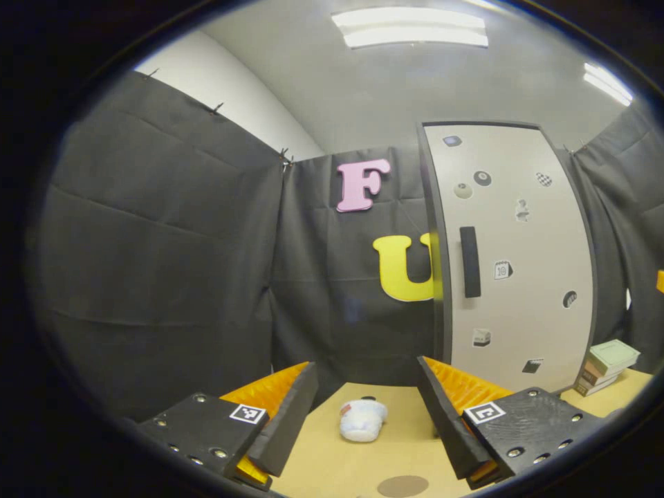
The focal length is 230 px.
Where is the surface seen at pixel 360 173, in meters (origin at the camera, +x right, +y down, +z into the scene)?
(0.142, -0.470, 1.135)

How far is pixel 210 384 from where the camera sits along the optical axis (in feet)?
2.051

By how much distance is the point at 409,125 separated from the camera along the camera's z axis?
214.4cm

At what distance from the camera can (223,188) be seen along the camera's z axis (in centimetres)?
89.4

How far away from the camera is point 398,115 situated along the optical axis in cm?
200.7

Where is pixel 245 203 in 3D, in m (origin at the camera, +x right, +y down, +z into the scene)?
(-0.436, -0.251, 1.020)

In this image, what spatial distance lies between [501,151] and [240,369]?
1.290m

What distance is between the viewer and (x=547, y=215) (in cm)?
31.3

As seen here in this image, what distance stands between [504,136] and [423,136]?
246 millimetres

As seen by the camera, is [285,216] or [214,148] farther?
[285,216]

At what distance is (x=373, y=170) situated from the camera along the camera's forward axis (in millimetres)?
1111

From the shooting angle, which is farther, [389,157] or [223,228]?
[389,157]

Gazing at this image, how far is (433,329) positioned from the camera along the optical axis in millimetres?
776

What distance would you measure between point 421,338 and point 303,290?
582 mm

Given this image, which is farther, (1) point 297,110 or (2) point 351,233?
(1) point 297,110

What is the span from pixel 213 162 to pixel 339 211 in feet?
2.250

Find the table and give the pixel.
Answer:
[402, 456]

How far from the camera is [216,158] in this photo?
849mm
